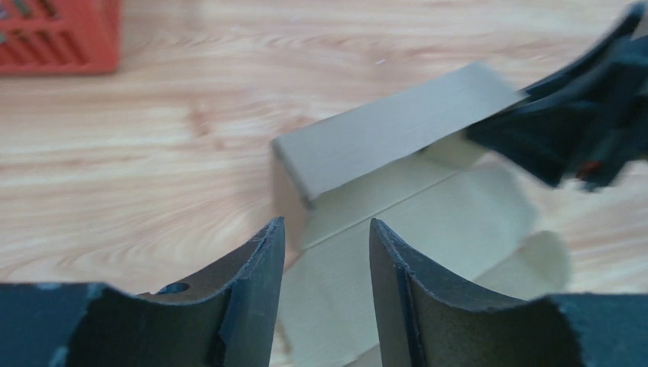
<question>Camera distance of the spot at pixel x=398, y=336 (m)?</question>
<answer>about 0.089 meters</answer>
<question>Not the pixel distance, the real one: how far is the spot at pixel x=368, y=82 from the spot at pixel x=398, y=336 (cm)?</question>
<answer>about 29.6 centimeters</answer>
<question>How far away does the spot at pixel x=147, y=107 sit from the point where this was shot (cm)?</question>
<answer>about 29.1 centimeters</answer>
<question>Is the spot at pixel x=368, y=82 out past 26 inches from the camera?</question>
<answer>no</answer>
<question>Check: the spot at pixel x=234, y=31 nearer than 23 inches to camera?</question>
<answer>yes</answer>
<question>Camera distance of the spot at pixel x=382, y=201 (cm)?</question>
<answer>about 29.7 centimeters</answer>
